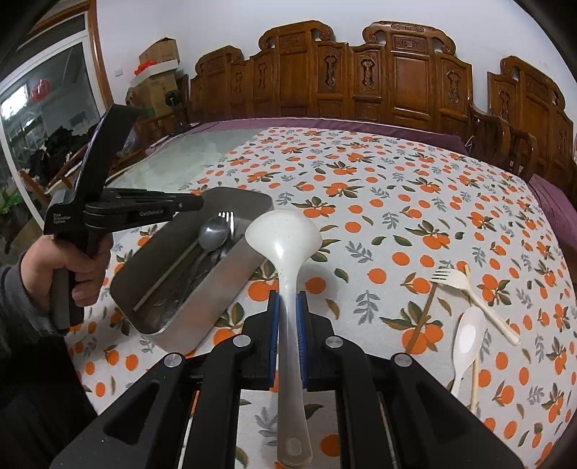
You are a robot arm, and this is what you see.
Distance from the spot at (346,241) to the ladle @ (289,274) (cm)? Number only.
15.7
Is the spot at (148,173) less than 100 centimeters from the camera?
yes
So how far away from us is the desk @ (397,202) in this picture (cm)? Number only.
31.0
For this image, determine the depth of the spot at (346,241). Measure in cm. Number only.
26.8
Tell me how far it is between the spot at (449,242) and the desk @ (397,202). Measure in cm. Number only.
10.4
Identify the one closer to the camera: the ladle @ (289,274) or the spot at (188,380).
spot at (188,380)
